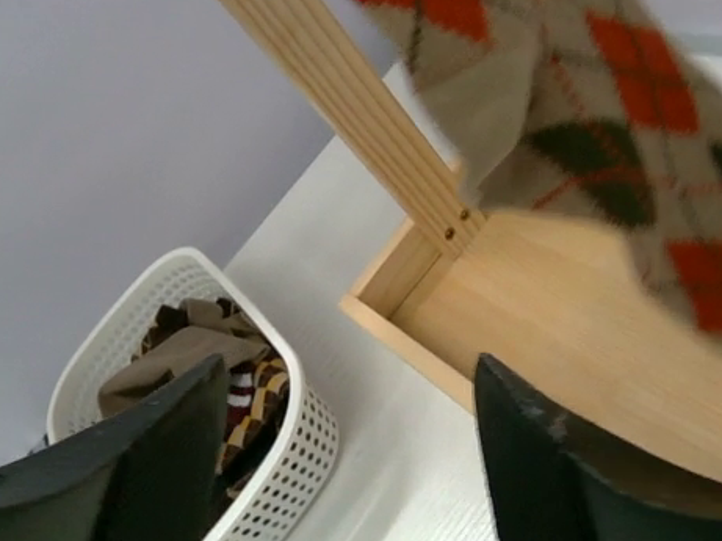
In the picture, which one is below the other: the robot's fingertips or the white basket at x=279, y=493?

The white basket at x=279, y=493

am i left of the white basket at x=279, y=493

No

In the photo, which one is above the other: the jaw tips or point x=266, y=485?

The jaw tips

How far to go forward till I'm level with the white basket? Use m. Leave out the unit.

0.088

